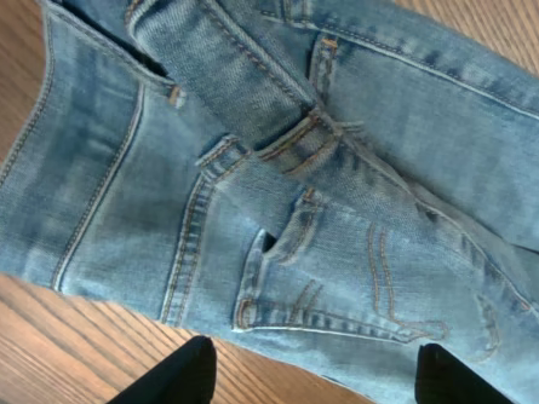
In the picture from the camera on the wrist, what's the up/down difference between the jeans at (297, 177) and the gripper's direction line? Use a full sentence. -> Measured in the wrist cam image, the jeans's vertical distance from the end effector's aim line is 0.8 cm up.
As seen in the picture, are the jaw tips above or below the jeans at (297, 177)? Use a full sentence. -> The jaw tips appear below the jeans at (297, 177) in the picture.
